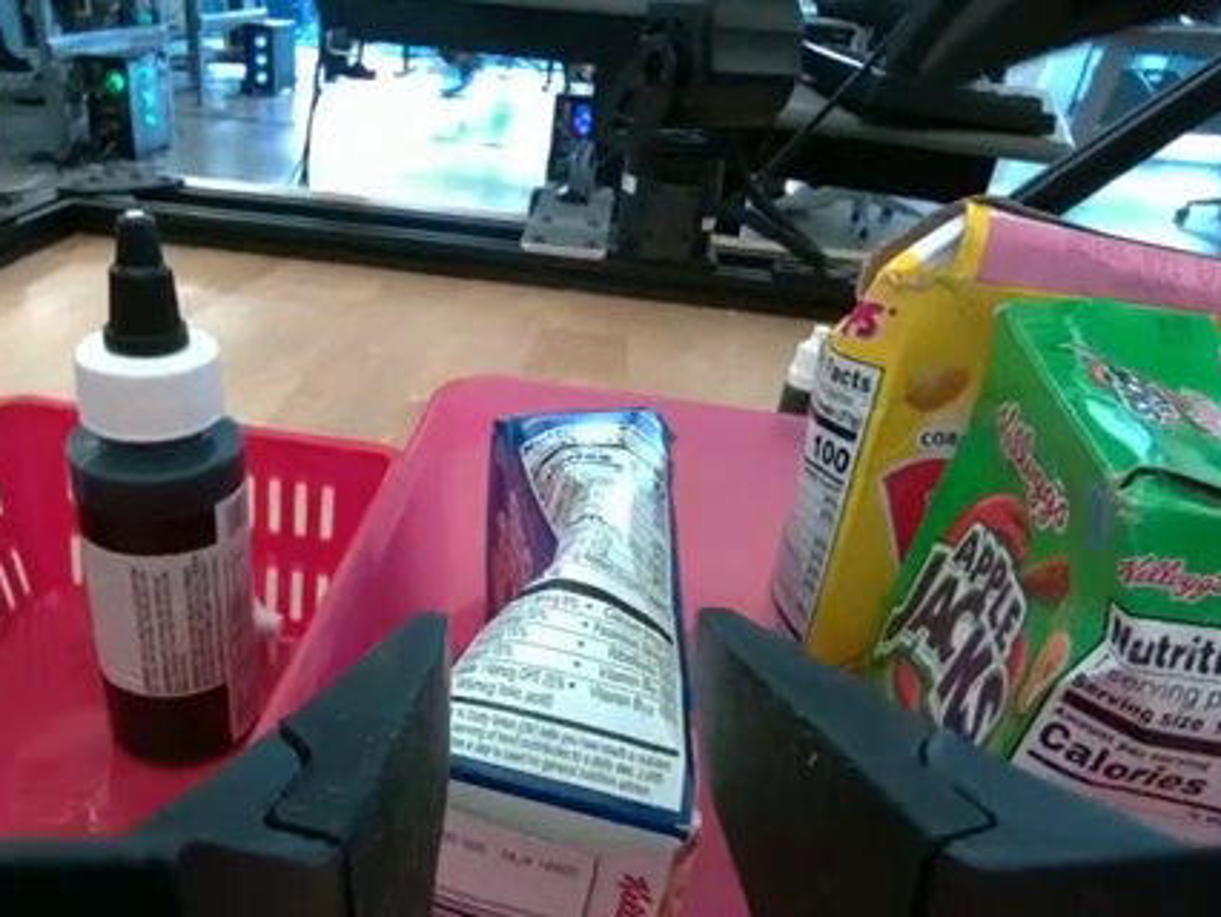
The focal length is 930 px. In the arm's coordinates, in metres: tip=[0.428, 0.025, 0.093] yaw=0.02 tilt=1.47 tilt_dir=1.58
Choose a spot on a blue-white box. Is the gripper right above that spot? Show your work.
Blue-white box: at (566, 657)
Going straight down, the gripper lands at: (543, 802)
Offset right in the image ~ 0.003 m
Offset up in the image ~ 0.020 m
Image right, in the arm's axes = (cos(yaw), sin(yaw)) = (cos(0.02), sin(0.02)) = (1.000, 0.020)
Image up, in the arm's axes = (-sin(yaw), cos(yaw)) = (-0.020, 1.000)
Move = offset right * image right + offset up * image up = 0.003 * (1.000, 0.020) + 0.020 * (-0.020, 1.000) = (0.003, 0.020) m
Target = tip + move = (0.428, 0.025) + (0.003, 0.020) = (0.431, 0.045) m
Length of the move = sqrt(0.003**2 + 0.020**2) = 0.02022 m
Lined up (within 0.02 m)? 0.02022 >= 0.02, so no
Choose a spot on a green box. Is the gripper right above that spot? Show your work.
Green box: at (1179, 643)
Going straight down, the gripper lands at: (543, 802)
Offset right in the image ~ 0.069 m
Offset up in the image ~ -0.004 m
Image right, in the arm's axes = (cos(yaw), sin(yaw)) = (cos(0.02), sin(0.02)) = (1.000, 0.020)
Image up, in the arm's axes = (-sin(yaw), cos(yaw)) = (-0.020, 1.000)
Move = offset right * image right + offset up * image up = 0.069 * (1.000, 0.020) + (-0.004) * (-0.020, 1.000) = (0.069, -0.003) m
Target = tip + move = (0.428, 0.025) + (0.069, -0.003) = (0.497, 0.022) m
Length of the move = sqrt(0.069**2 + (-0.003)**2) = 0.069 m
Lined up (within 0.02 m)? 0.069 >= 0.02, so no
